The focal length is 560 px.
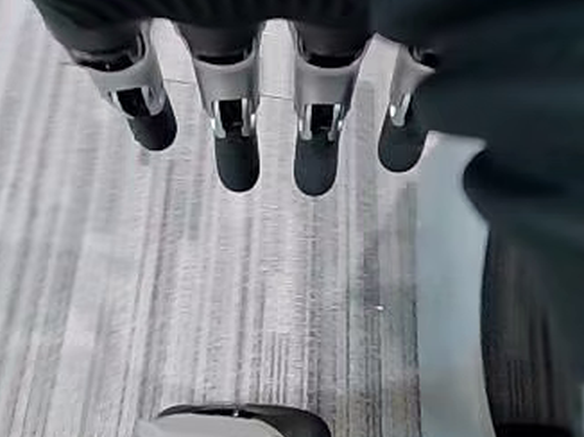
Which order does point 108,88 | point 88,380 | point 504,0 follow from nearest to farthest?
1. point 504,0
2. point 108,88
3. point 88,380

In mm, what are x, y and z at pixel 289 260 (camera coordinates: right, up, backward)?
(-3, -49, -645)

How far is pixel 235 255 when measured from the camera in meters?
0.640

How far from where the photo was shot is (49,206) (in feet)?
2.129

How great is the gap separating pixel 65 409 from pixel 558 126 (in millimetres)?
605

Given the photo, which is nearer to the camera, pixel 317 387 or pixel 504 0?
pixel 504 0

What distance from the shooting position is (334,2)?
12.1 cm

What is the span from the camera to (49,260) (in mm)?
626

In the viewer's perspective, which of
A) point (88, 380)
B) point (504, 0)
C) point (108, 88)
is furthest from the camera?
point (88, 380)

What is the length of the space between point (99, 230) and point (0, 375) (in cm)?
18.4

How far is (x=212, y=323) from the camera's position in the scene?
60.9 cm

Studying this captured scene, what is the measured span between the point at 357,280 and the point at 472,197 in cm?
55.7

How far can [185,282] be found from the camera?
62.7 centimetres

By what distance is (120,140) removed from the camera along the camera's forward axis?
2.259ft

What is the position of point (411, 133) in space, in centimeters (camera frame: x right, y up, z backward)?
(4.4, 3.1, -20.8)

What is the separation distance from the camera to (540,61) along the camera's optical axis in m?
0.068

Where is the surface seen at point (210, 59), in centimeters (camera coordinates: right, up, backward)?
(-2.3, 4.5, -16.3)

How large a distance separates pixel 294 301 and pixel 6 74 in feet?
1.508

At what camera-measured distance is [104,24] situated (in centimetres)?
14.8

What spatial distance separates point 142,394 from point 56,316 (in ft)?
0.424

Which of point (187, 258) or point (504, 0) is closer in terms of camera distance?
point (504, 0)

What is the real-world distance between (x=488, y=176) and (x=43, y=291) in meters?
0.611
